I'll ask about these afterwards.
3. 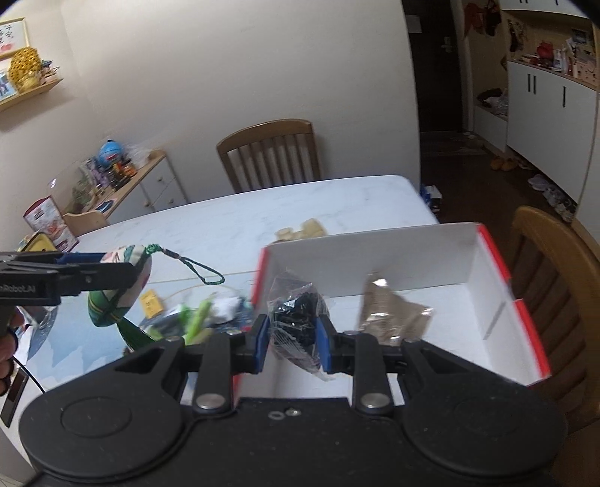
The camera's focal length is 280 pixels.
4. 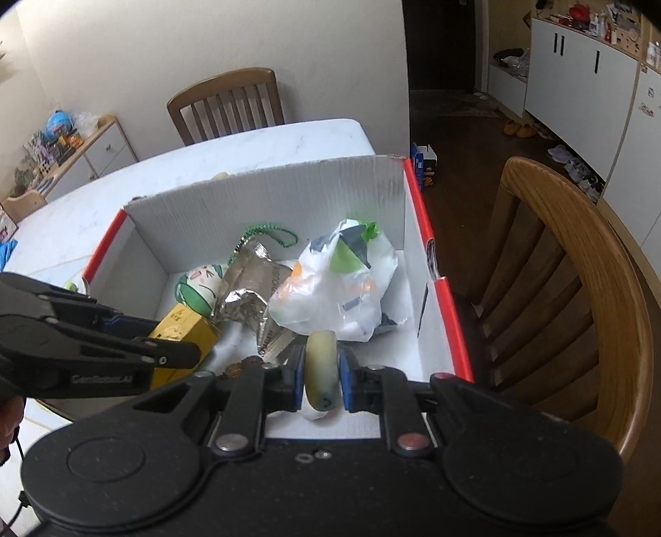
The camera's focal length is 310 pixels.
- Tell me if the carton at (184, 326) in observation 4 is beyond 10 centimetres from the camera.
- Yes.
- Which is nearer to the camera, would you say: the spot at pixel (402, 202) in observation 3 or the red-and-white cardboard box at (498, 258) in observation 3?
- The red-and-white cardboard box at (498, 258) in observation 3.
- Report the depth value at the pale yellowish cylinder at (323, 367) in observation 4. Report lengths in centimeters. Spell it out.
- Thirteen centimetres.
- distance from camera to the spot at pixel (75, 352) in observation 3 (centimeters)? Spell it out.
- Forty-two centimetres.
